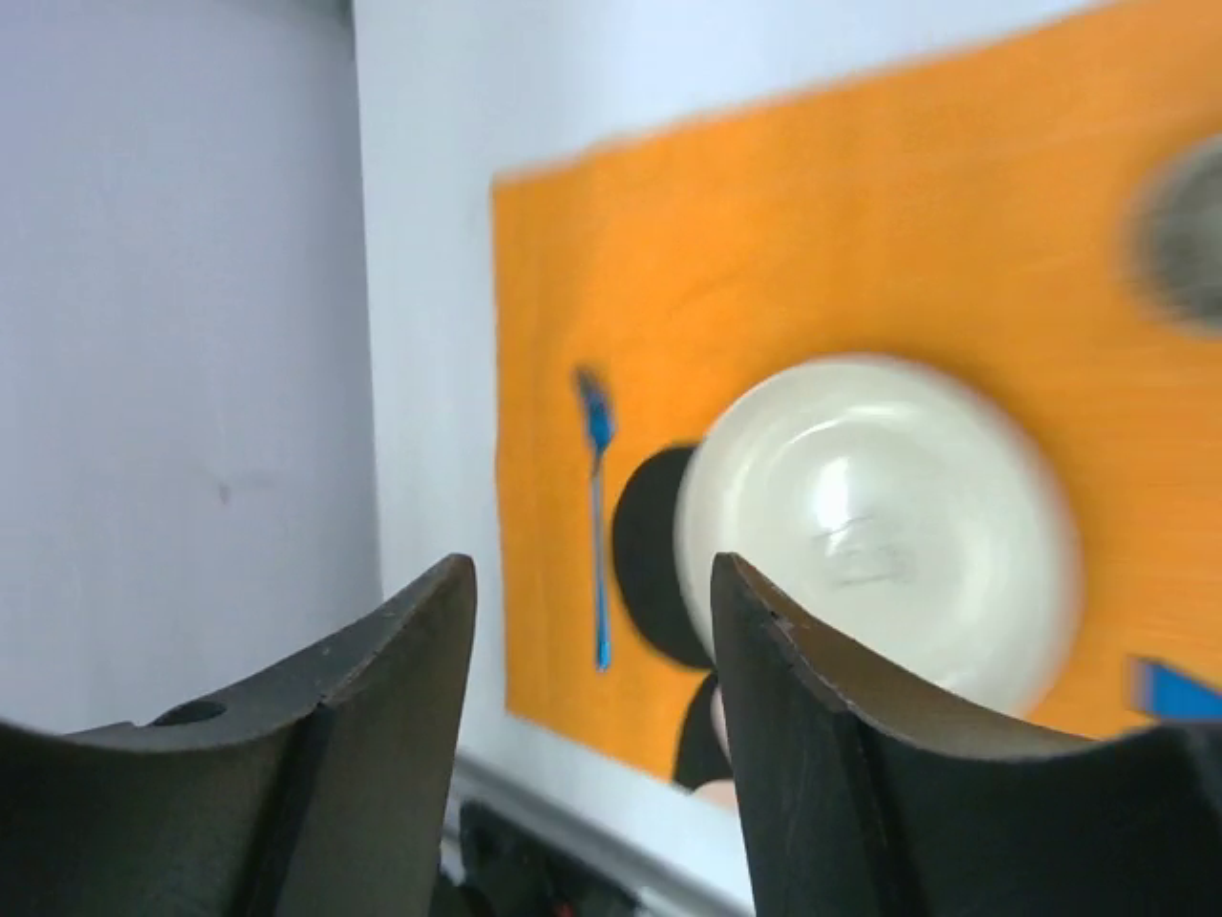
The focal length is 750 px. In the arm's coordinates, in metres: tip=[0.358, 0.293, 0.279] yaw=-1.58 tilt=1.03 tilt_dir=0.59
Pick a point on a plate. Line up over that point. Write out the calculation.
Plate: at (875, 488)
Where the gripper would land: (983, 477)
Offset right in the image ≈ -0.052 m
Offset up in the image ≈ -0.009 m
Image right, in the arm's axes = (cos(yaw), sin(yaw)) = (cos(-1.58), sin(-1.58)) = (-0.009, -1.000)
Image up, in the arm's axes = (-sin(yaw), cos(yaw)) = (1.000, -0.009)
Move = offset right · image right + offset up · image up = -0.052 · (-0.009, -1.000) + (-0.009) · (1.000, -0.009) = (-0.009, 0.052) m
New position = tip + move = (0.358, 0.293) + (-0.009, 0.052) = (0.349, 0.345) m
Distance to move = √((-0.009)² + 0.052²) = 0.053 m
Lined up before the move (within 0.02 m)? 0.053 ≥ 0.02, so no
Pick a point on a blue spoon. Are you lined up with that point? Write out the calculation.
Blue spoon: at (600, 428)
Where the gripper would land: (983, 477)
Offset right in the image ≈ -0.245 m
Offset up in the image ≈ 0.015 m
Image right, in the arm's axes = (cos(yaw), sin(yaw)) = (cos(-1.58), sin(-1.58)) = (-0.009, -1.000)
Image up, in the arm's axes = (-sin(yaw), cos(yaw)) = (1.000, -0.009)
Move = offset right · image right + offset up · image up = -0.245 · (-0.009, -1.000) + 0.015 · (1.000, -0.009) = (0.017, 0.245) m
New position = tip + move = (0.358, 0.293) + (0.017, 0.245) = (0.375, 0.538) m
Distance to move = √(0.017² + 0.245²) = 0.246 m
Lined up (within 0.02 m)? 0.246 ≥ 0.02, so no
